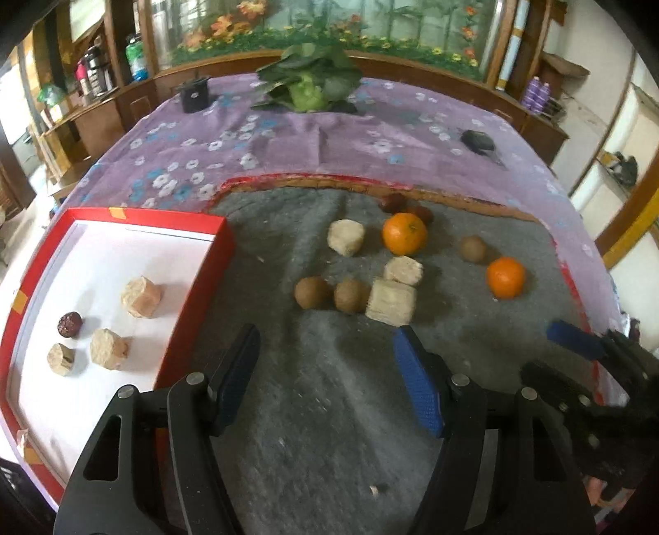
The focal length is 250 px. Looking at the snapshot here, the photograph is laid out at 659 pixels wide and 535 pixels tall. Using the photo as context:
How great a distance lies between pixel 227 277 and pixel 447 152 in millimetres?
332

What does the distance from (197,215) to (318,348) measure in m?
0.125

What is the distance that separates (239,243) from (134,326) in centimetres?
10.5

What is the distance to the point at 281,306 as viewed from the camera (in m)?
0.162

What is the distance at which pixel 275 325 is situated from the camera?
154mm

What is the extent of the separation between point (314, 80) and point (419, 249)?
286 millimetres

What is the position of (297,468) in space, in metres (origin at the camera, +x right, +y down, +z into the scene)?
(-0.016, 0.110, 0.107)

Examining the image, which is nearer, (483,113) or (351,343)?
(351,343)

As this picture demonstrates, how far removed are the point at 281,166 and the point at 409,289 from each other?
0.609 feet

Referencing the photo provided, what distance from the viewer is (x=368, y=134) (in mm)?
302

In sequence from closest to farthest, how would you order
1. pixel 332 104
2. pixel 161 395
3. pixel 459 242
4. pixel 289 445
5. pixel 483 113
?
pixel 161 395
pixel 289 445
pixel 459 242
pixel 332 104
pixel 483 113

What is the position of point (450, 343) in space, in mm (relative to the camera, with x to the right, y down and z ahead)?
(86, 52, 156)

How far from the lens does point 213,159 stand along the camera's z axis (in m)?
0.263

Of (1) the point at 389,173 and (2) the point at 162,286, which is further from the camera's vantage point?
(1) the point at 389,173

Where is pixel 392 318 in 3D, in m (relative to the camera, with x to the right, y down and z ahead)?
(0.039, 0.030, 0.147)

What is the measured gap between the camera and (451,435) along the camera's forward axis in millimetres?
51

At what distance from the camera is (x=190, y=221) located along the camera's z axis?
17.1cm

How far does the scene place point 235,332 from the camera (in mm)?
150

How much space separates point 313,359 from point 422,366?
0.256 ft

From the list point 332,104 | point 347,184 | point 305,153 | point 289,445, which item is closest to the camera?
point 289,445

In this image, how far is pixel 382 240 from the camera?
7.85 inches

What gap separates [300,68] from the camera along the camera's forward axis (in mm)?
271
